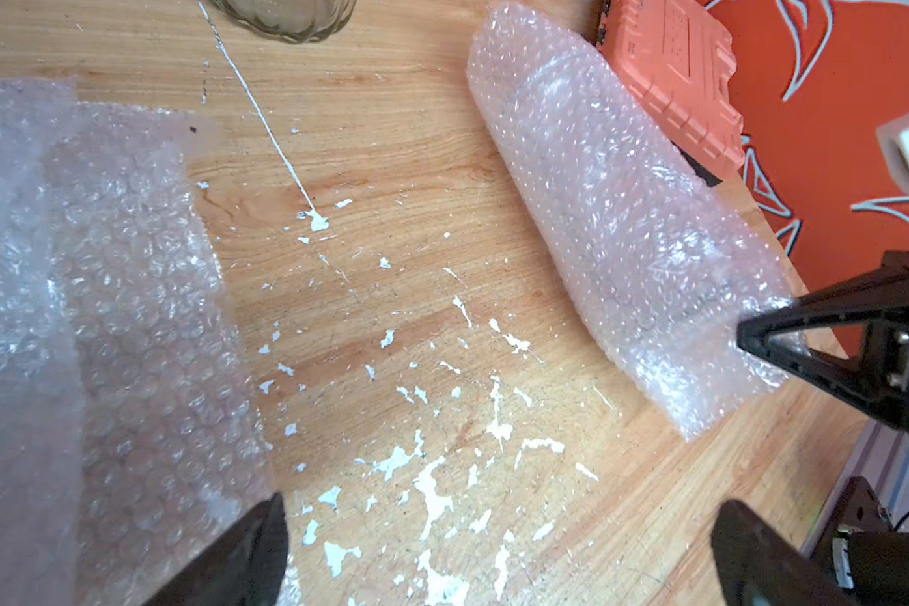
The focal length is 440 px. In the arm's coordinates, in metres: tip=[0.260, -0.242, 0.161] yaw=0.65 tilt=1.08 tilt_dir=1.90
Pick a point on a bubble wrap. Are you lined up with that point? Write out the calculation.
Bubble wrap: at (668, 269)
Where the gripper would land, going straight down: (347, 534)
Offset right in the image ≈ 0.146 m
Offset up in the image ≈ 0.131 m
Image right, in the arm's axes = (cos(yaw), sin(yaw)) = (cos(0.65), sin(0.65)) = (0.796, 0.605)
Image up, in the arm's axes = (-sin(yaw), cos(yaw)) = (-0.605, 0.796)
Move = offset right × image right + offset up × image up = 0.146 × (0.796, 0.605) + 0.131 × (-0.605, 0.796) = (0.037, 0.193) m
Target = tip + move = (0.260, -0.242) + (0.037, 0.193) = (0.297, -0.049) m
Length of the move = √(0.037² + 0.193²) = 0.197 m
Lined up (within 0.02 m)? 0.197 ≥ 0.02, so no
